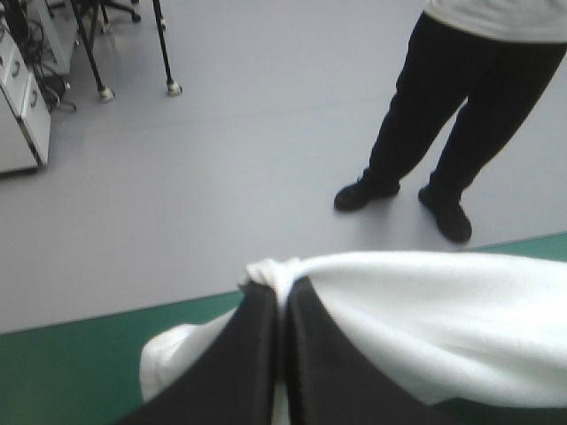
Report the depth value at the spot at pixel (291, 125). Its depth is about 212.2 centimeters.
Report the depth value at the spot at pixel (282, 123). Its depth is about 213.6 centimeters.
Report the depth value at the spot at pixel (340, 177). Its depth is about 183.5 centimeters.
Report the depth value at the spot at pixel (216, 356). Its depth is about 7.8 centimeters.
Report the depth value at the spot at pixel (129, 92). Its depth is about 236.8 centimeters.
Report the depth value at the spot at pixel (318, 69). Its depth is about 254.6 centimeters.
